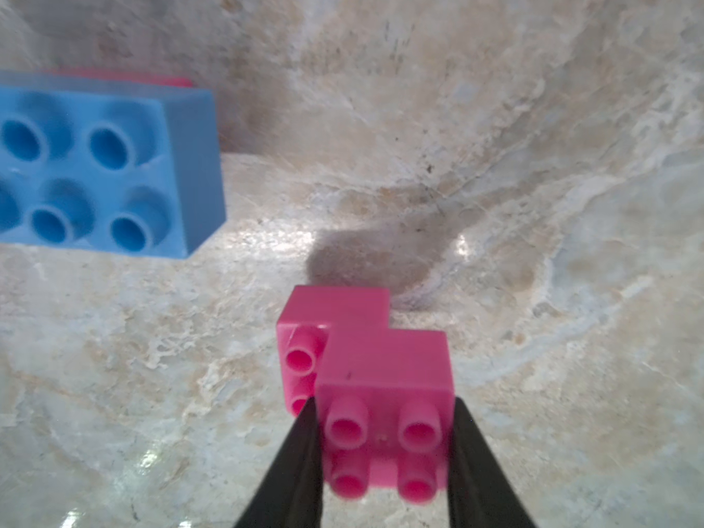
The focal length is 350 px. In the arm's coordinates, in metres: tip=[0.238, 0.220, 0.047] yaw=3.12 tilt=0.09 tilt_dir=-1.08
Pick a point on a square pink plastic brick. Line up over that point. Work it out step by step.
Square pink plastic brick: pixel (385, 394)
Spot straight below the gripper: (395, 416)
Error right in the picture ≈ -0.002 m
Error up in the picture ≈ 0.019 m
Picture right, in the arm's axes = (cos(yaw), sin(yaw)) = (cos(3.12), sin(3.12)) = (-1.000, 0.022)
Picture up, in the arm's axes = (-sin(yaw), cos(yaw)) = (-0.022, -1.000)
Move = error right × picture right + error up × picture up = -0.002 × (-1.000, 0.022) + 0.019 × (-0.022, -1.000) = (0.002, -0.019) m
New position = tip + move = (0.238, 0.220) + (0.002, -0.019) = (0.240, 0.201) m
Length of the move = √(0.002² + (-0.019)²) = 0.019 m
Already lined up (within 0.02 m)? 0.019 < 0.02, so yes
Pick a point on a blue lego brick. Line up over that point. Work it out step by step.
Blue lego brick: pixel (55, 160)
Spot straight below the gripper: (395, 416)
Error right in the picture ≈ -0.065 m
Error up in the picture ≈ 0.067 m
Picture right, in the arm's axes = (cos(yaw), sin(yaw)) = (cos(3.12), sin(3.12)) = (-1.000, 0.022)
Picture up, in the arm's axes = (-sin(yaw), cos(yaw)) = (-0.022, -1.000)
Move = error right × picture right + error up × picture up = -0.065 × (-1.000, 0.022) + 0.067 × (-0.022, -1.000) = (0.064, -0.068) m
New position = tip + move = (0.238, 0.220) + (0.064, -0.068) = (0.302, 0.152) m
Length of the move = √(0.064² + (-0.068)²) = 0.093 m
Already lined up (within 0.02 m)? 0.093 ≥ 0.02, so no
